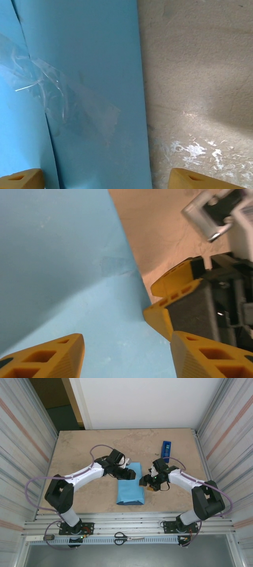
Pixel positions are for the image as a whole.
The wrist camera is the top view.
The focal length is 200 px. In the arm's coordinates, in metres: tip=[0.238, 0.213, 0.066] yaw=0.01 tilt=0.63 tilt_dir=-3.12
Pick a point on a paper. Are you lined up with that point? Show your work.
Paper: pixel (91, 55)
Where the gripper would land, going straight down: (135, 147)
Error right in the picture ≈ -0.016 m
Error up in the picture ≈ 0.055 m
Picture right, in the arm's axes = (cos(yaw), sin(yaw)) = (cos(0.01), sin(0.01)) = (1.000, 0.010)
Picture up, in the arm's axes = (-sin(yaw), cos(yaw)) = (-0.010, 1.000)
Move = error right × picture right + error up × picture up = -0.016 × (1.000, 0.010) + 0.055 × (-0.010, 1.000) = (-0.017, 0.055) m
Target = tip + move = (0.238, 0.213) + (-0.017, 0.055) = (0.221, 0.268) m
Distance to move = √((-0.017)² + 0.055²) = 0.058 m
Lined up (within 0.02 m)? 0.058 ≥ 0.02, so no
